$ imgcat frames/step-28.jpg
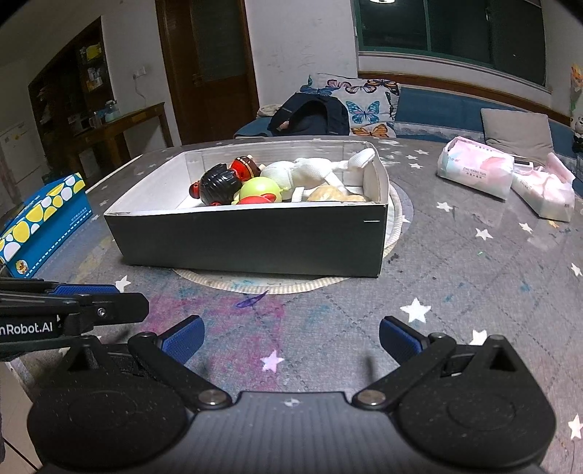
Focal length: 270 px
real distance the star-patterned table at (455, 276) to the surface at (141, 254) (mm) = 318
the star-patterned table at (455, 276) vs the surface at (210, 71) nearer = star-patterned table at (455, 276)
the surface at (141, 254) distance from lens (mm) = 263
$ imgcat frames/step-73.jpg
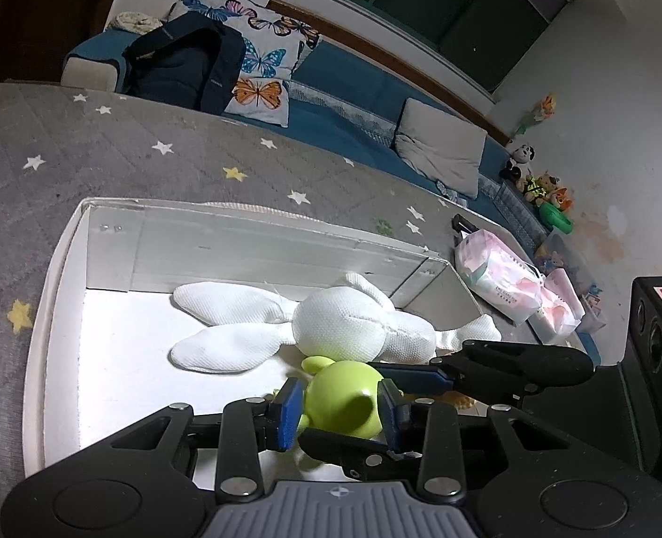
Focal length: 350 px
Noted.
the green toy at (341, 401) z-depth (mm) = 169
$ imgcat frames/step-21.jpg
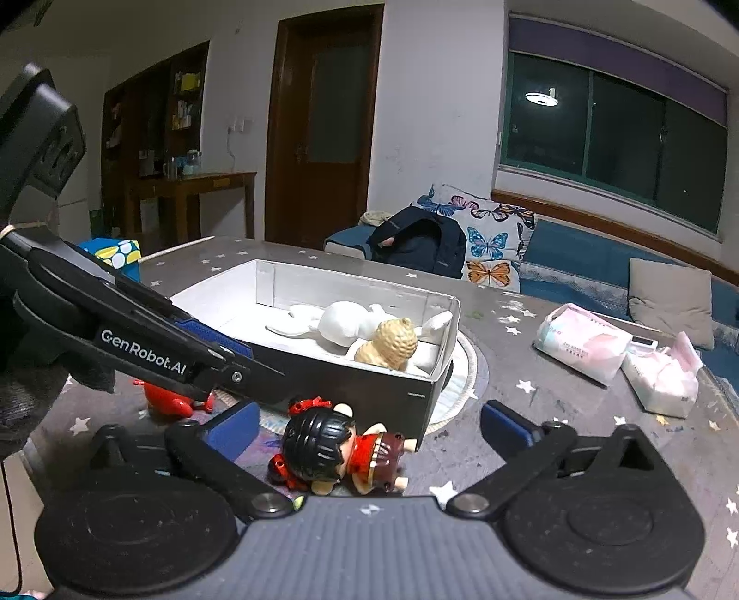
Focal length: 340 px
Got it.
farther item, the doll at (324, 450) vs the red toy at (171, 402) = red toy
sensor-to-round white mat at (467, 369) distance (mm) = 383
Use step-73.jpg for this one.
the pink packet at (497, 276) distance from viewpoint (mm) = 413
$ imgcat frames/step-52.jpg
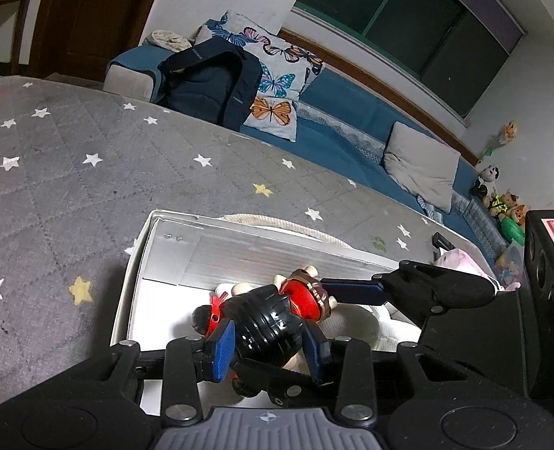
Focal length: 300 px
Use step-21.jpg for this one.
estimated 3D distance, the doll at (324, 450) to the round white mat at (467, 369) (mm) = 227
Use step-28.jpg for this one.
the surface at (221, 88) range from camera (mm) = 2071
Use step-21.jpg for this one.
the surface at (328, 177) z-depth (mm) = 2418
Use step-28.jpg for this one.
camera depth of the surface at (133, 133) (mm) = 2343
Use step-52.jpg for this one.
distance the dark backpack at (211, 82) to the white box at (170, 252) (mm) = 1052
